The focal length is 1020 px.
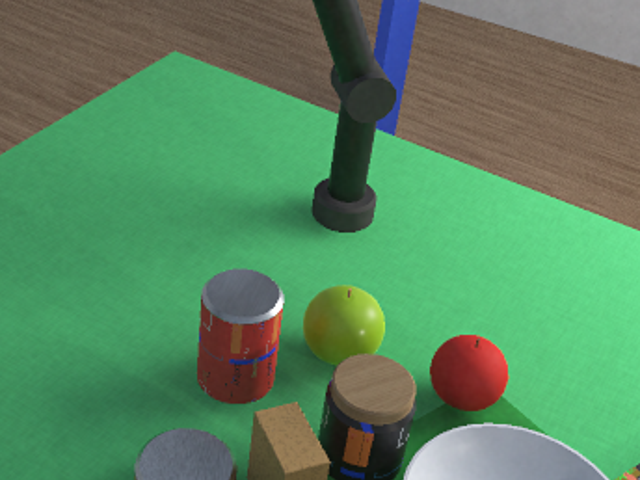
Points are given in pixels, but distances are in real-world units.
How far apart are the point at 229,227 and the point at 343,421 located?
377 millimetres

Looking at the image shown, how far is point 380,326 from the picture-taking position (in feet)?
3.220

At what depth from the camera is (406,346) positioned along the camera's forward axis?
3.420 ft

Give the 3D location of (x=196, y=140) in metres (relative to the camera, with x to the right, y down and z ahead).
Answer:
(-0.159, -0.128, 1.301)

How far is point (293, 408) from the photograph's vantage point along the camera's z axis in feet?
2.762

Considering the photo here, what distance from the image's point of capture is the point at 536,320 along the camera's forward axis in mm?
1098

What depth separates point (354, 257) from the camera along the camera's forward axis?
3.765 feet

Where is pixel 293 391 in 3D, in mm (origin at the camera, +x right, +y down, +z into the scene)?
(-26, 145, 974)

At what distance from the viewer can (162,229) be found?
114.7cm

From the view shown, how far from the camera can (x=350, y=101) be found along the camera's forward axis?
3.517 ft

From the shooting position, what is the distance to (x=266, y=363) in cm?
93.1
